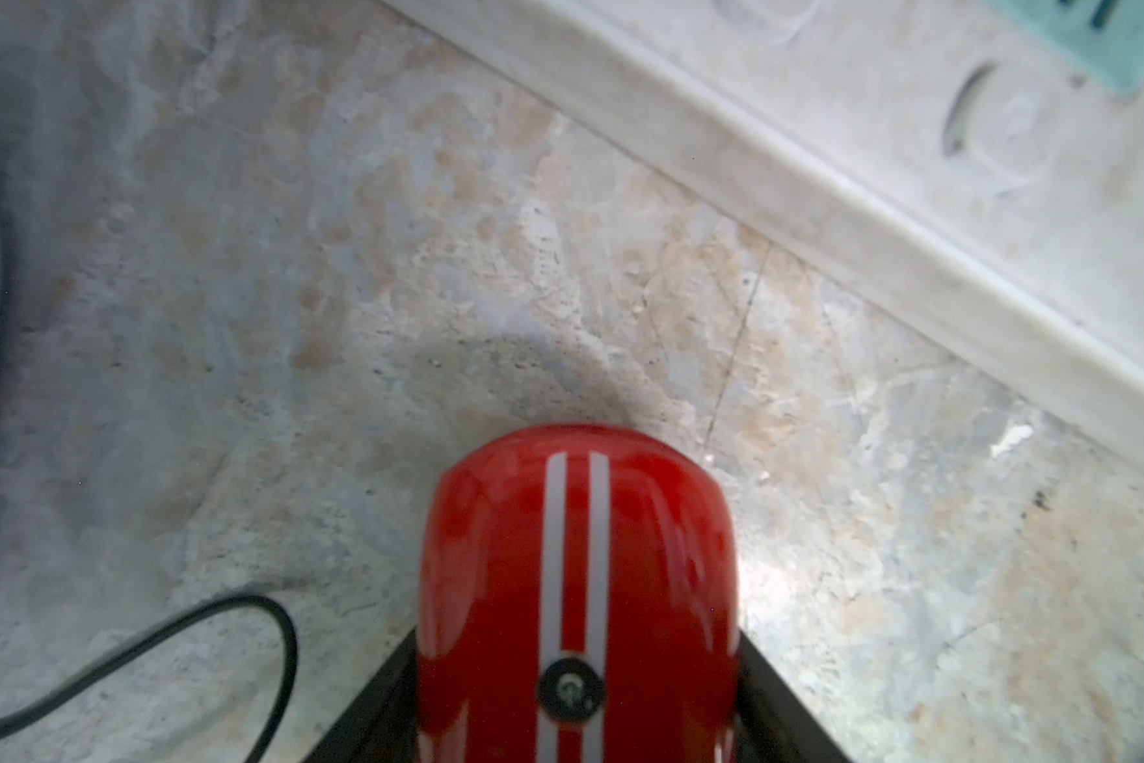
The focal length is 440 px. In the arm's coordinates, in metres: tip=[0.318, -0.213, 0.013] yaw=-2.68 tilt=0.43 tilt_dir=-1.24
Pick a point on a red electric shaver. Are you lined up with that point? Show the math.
Red electric shaver: pixel (578, 562)
Going straight down, the gripper lands at: (573, 632)
Error right in the picture ≈ -0.001 m
Error up in the picture ≈ 0.027 m
Picture right, in the arm's axes = (cos(yaw), sin(yaw)) = (cos(-2.68), sin(-2.68)) = (-0.895, -0.445)
Picture up, in the arm's axes = (-sin(yaw), cos(yaw)) = (0.445, -0.895)
Move = error right × picture right + error up × picture up = -0.001 × (-0.895, -0.445) + 0.027 × (0.445, -0.895) = (0.013, -0.024) m
Target = tip + move = (0.318, -0.213) + (0.013, -0.024) = (0.331, -0.237) m
Distance to move = √(0.013² + (-0.024)²) = 0.027 m
Lined up (within 0.02 m)? 0.027 ≥ 0.02, so no
